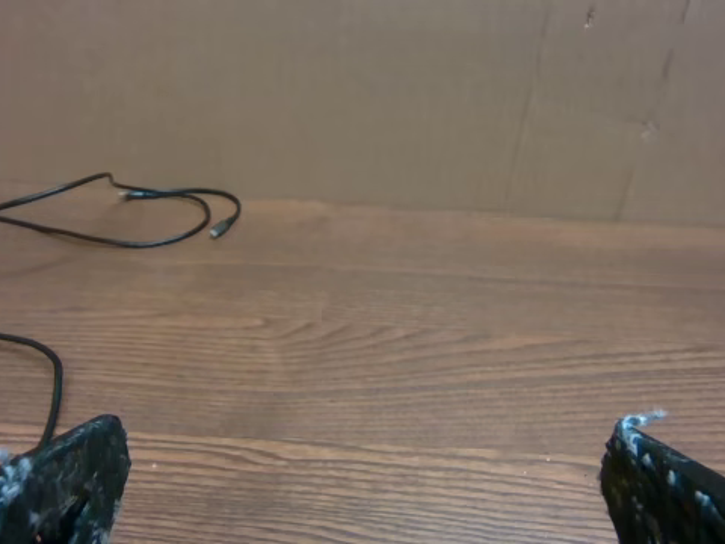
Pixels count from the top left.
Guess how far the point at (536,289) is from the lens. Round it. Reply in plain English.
Along the camera's viewing axis, the point at (536,289) is 46cm out.

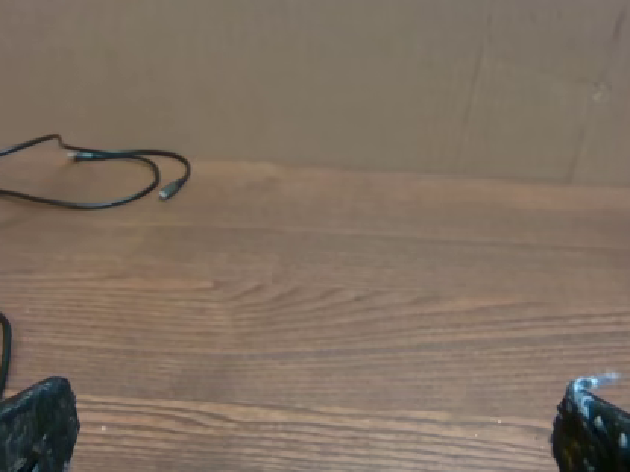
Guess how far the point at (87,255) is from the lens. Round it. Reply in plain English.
Along the camera's viewing axis, the point at (87,255) is 43cm out.

